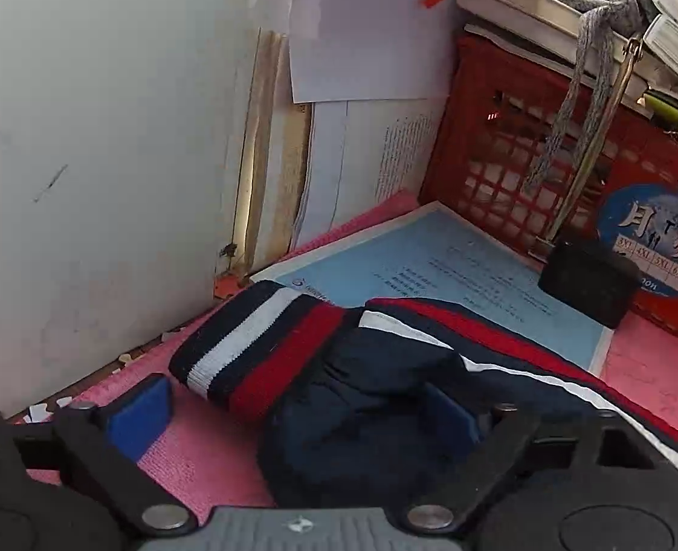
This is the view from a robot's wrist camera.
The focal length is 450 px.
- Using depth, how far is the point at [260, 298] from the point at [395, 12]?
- Approximately 16.8cm.
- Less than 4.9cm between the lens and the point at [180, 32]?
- nope
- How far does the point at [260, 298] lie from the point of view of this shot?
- It's roughly 16.4cm from the lens.
